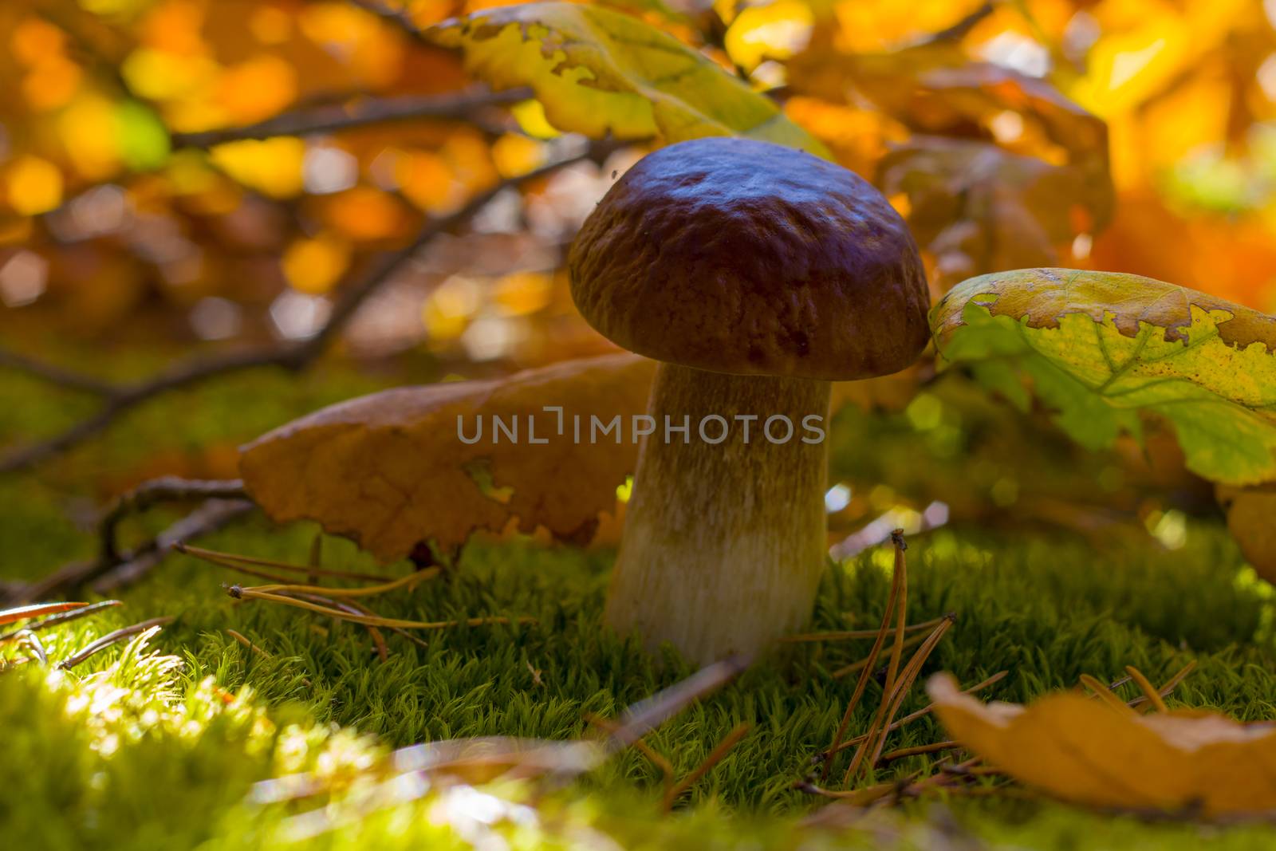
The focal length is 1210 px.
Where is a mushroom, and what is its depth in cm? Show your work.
Pixel: (740, 374)
Edges: (706, 661), (767, 144)
Size in the image = √((767 - 706)² + (661 - 144)²) = 521 px
Real size ≈ 9.2 cm
Distance = focal length · real size / size in the image = 1210 · 9.2 / 521 = 21.4 cm
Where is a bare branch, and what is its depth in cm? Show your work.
Pixel: (361, 116)
Edges: (172, 139), (529, 96)
Size in the image = √((529 - 172)² + (139 - 96)²) = 360 px
Real size ≈ 11.0 cm
Distance = focal length · real size / size in the image = 1210 · 11.0 / 360 = 37.0 cm
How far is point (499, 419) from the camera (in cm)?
25.8
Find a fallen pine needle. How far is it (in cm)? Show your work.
Pixel: (365, 619)
Edges: (227, 591), (533, 621)
Size in the image = √((533 - 227)² + (621 - 591)²) = 307 px
Real size ≈ 5.4 cm
Distance = focal length · real size / size in the image = 1210 · 5.4 / 307 = 21.3 cm
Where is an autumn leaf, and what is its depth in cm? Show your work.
Pixel: (450, 476)
Edges: (248, 491), (646, 407)
Size in the image = √((646 - 248)² + (491 - 407)²) = 407 px
Real size ≈ 8.5 cm
Distance = focal length · real size / size in the image = 1210 · 8.5 / 407 = 25.3 cm
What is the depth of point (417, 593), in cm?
25.3
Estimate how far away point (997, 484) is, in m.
0.38
